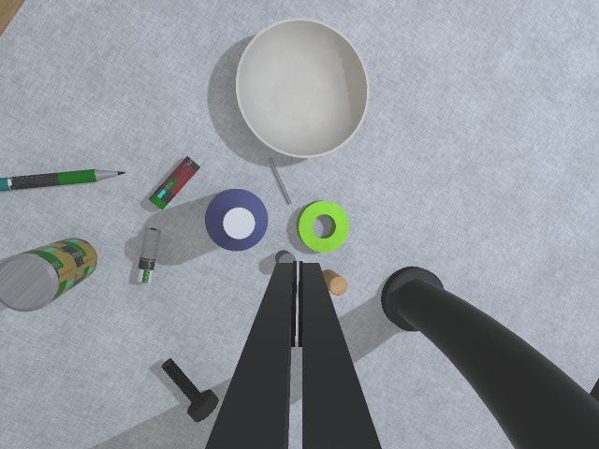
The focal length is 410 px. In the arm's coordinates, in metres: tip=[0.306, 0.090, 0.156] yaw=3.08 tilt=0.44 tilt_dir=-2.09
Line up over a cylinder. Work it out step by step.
Cylinder: at (335, 282)
Where the gripper would land: (246, 221)
Error right in the picture ≈ 0.116 m
Error up in the picture ≈ -0.084 m
Picture right, in the arm's axes = (cos(yaw), sin(yaw)) = (cos(3.08), sin(3.08)) = (-0.998, 0.062)
Picture up, in the arm's axes = (-sin(yaw), cos(yaw)) = (-0.062, -0.998)
Move = error right * picture right + error up * picture up = 0.116 * (-0.998, 0.062) + (-0.084) * (-0.062, -0.998) = (-0.111, 0.091) m
Target = tip + move = (0.306, 0.090) + (-0.111, 0.091) = (0.195, 0.181) m
Length of the move = sqrt((-0.111)^2 + 0.091^2) = 0.144 m
Lined up to begin with (within 0.02 m)? 0.144 >= 0.02, so no
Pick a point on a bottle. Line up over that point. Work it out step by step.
Bottle: at (236, 219)
Where the gripper would land: (246, 221)
Error right in the picture ≈ -0.010 m
Error up in the picture ≈ 0.001 m
Picture right, in the arm's axes = (cos(yaw), sin(yaw)) = (cos(3.08), sin(3.08)) = (-0.998, 0.062)
Picture up, in the arm's axes = (-sin(yaw), cos(yaw)) = (-0.062, -0.998)
Move = error right * picture right + error up * picture up = -0.010 * (-0.998, 0.062) + 0.001 * (-0.062, -0.998) = (0.010, -0.002) m
Target = tip + move = (0.306, 0.090) + (0.010, -0.002) = (0.316, 0.088) m
Length of the move = sqrt(0.010^2 + (-0.002)^2) = 0.010 m
Lined up to begin with (within 0.02 m)? 0.010 < 0.02, so yes
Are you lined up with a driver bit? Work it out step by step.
Driver bit: at (279, 181)
Where the gripper would land: (246, 221)
Error right in the picture ≈ 0.052 m
Error up in the picture ≈ 0.042 m
Picture right, in the arm's axes = (cos(yaw), sin(yaw)) = (cos(3.08), sin(3.08)) = (-0.998, 0.062)
Picture up, in the arm's axes = (-sin(yaw), cos(yaw)) = (-0.062, -0.998)
Move = error right * picture right + error up * picture up = 0.052 * (-0.998, 0.062) + 0.042 * (-0.062, -0.998) = (-0.054, -0.039) m
Target = tip + move = (0.306, 0.090) + (-0.054, -0.039) = (0.252, 0.051) m
Length of the move = sqrt((-0.054)^2 + (-0.039)^2) = 0.067 m
Lined up (within 0.02 m)? 0.067 >= 0.02, so no
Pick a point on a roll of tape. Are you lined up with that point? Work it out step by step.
Roll of tape: at (336, 228)
Where the gripper would land: (246, 221)
Error right in the picture ≈ 0.126 m
Error up in the picture ≈ -0.020 m
Picture right, in the arm's axes = (cos(yaw), sin(yaw)) = (cos(3.08), sin(3.08)) = (-0.998, 0.062)
Picture up, in the arm's axes = (-sin(yaw), cos(yaw)) = (-0.062, -0.998)
Move = error right * picture right + error up * picture up = 0.126 * (-0.998, 0.062) + (-0.020) * (-0.062, -0.998) = (-0.125, 0.028) m
Target = tip + move = (0.306, 0.090) + (-0.125, 0.028) = (0.181, 0.118) m
Length of the move = sqrt((-0.125)^2 + 0.028^2) = 0.128 m
Lined up (within 0.02 m)? 0.128 >= 0.02, so no
